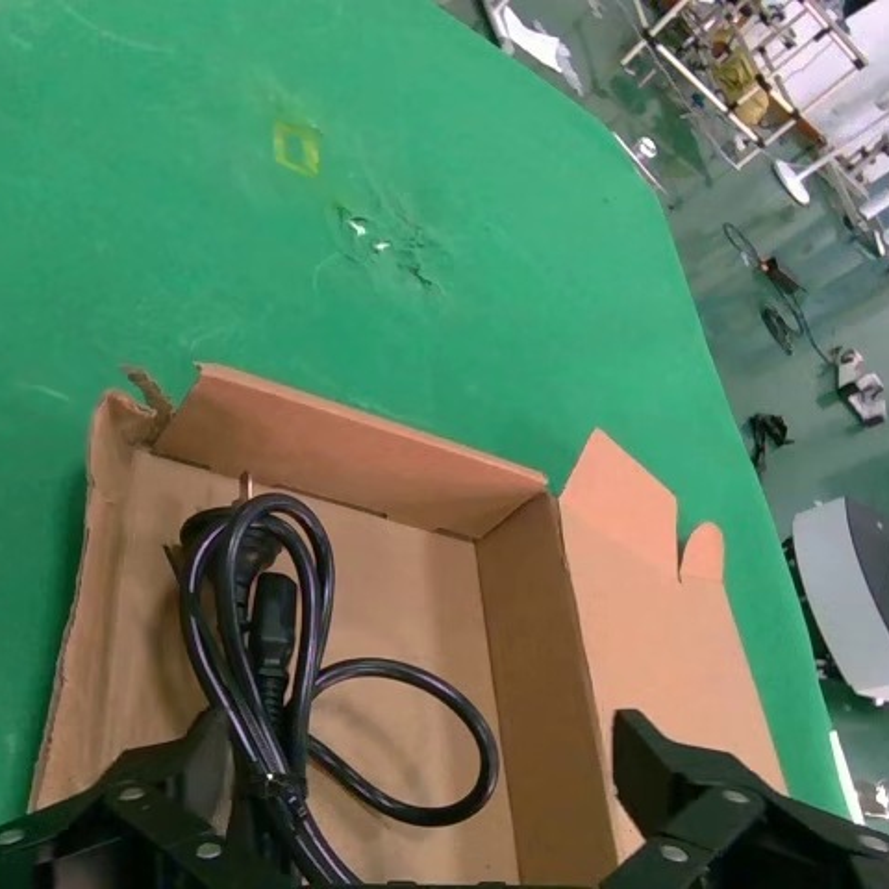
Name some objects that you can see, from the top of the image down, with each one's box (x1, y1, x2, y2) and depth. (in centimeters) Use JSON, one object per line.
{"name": "black power cable", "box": [722, 222, 833, 367], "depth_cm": 365.1}
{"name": "brown cardboard box", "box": [31, 367, 783, 885], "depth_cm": 32.5}
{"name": "black power cable", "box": [169, 493, 498, 883], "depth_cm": 23.9}

